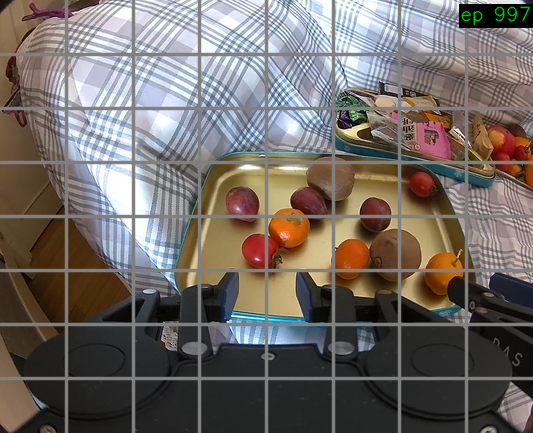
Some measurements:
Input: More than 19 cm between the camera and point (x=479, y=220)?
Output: yes
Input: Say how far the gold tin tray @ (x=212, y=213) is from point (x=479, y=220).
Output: The distance separating the gold tin tray @ (x=212, y=213) and point (x=479, y=220) is roughly 37.3 cm.
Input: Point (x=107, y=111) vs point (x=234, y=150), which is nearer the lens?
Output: From the camera's viewpoint, the closer of point (x=107, y=111) and point (x=234, y=150) is point (x=107, y=111).
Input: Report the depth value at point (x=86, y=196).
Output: Point (x=86, y=196) appears at a camera distance of 23.6 cm.
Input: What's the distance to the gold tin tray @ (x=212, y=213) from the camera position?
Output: The gold tin tray @ (x=212, y=213) has a depth from the camera of 29.6 cm.
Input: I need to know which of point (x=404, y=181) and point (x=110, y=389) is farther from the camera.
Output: Checking point (x=404, y=181) against point (x=110, y=389), the farther from the camera turns out to be point (x=404, y=181).
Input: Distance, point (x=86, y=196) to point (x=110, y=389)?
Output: Between point (x=86, y=196) and point (x=110, y=389), the distance is 27.5 cm.
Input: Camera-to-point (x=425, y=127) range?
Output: Point (x=425, y=127) sits 31.7 cm from the camera.
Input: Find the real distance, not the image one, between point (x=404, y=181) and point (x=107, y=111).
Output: Going straight from point (x=404, y=181) to point (x=107, y=111) covers 36.9 cm.
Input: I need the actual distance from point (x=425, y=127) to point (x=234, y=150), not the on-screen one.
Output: The distance of point (x=425, y=127) from point (x=234, y=150) is about 29.8 cm.
